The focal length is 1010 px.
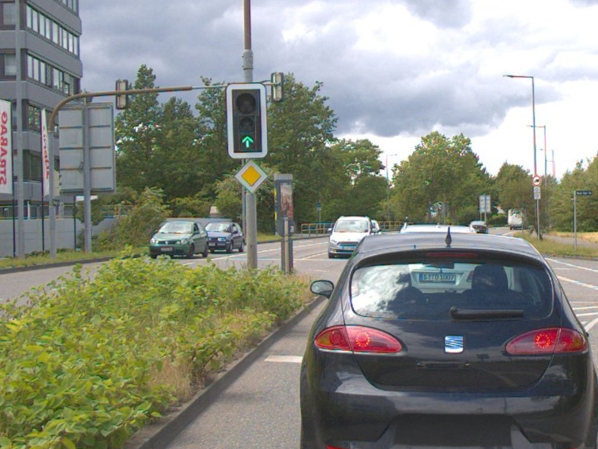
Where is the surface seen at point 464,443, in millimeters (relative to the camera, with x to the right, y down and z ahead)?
(841, 1063, 5092)

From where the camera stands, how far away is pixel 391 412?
514 centimetres

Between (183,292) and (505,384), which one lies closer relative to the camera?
(505,384)

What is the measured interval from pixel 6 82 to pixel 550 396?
71.8 meters

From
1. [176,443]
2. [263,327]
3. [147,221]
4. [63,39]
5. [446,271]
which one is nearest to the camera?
[446,271]

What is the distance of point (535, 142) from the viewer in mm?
63196

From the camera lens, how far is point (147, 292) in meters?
13.4

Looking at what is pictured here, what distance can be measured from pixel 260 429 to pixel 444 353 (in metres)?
2.75

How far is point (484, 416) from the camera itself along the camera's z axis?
5.05 metres

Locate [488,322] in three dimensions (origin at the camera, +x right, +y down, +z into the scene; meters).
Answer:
(0.99, 0.49, 5.23)

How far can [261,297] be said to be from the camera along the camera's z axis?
14442mm

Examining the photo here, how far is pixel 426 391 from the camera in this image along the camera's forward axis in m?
5.14

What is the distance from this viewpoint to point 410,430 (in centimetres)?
493

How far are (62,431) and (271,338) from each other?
6.67 m

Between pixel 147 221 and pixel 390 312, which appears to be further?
pixel 147 221

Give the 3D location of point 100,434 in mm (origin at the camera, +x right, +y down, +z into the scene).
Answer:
(-1087, 1103, 5752)

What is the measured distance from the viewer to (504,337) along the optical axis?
5.18 meters

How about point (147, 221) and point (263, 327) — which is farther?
point (147, 221)

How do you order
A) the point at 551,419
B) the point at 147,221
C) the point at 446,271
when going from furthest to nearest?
1. the point at 147,221
2. the point at 446,271
3. the point at 551,419

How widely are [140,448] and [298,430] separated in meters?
1.53

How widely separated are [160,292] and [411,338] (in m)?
8.02

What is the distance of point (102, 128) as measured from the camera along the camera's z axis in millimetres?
41250

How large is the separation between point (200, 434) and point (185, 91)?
2806 centimetres
